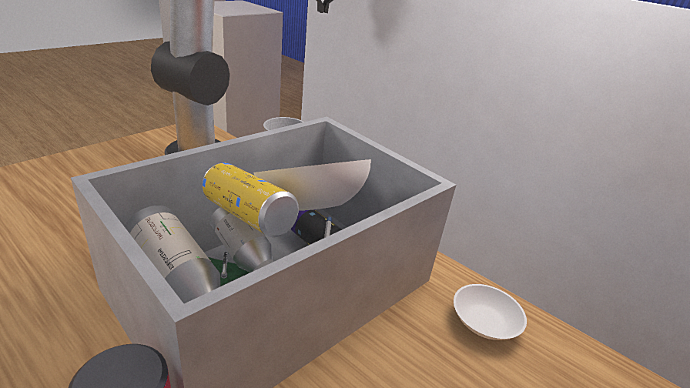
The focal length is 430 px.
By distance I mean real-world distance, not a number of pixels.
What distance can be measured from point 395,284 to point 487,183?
53.7 centimetres

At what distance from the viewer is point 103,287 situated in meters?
0.54

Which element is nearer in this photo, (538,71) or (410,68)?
(538,71)

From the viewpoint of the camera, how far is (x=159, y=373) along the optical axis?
359 millimetres

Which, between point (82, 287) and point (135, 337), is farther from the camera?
point (82, 287)

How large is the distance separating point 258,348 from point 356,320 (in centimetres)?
15.7

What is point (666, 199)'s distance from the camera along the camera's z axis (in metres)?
0.79

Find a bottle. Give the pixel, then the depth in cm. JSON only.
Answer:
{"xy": [242, 241], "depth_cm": 53.7}

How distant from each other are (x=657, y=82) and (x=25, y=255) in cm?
103.4

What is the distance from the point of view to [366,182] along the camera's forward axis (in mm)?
674

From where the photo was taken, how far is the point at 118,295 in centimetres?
47.6

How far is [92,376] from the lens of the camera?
35.0 centimetres

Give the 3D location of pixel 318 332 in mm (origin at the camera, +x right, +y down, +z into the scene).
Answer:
(-30, 159, 494)

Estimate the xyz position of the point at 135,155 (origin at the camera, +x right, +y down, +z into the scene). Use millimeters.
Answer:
(-426, -77, 879)

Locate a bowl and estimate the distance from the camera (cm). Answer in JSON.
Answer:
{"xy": [490, 312], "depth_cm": 60.9}

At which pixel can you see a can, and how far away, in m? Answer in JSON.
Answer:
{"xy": [251, 199], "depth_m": 0.467}

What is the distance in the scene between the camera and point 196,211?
0.61 metres

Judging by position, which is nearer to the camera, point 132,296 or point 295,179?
point 132,296

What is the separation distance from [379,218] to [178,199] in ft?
0.91

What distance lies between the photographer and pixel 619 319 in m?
0.92
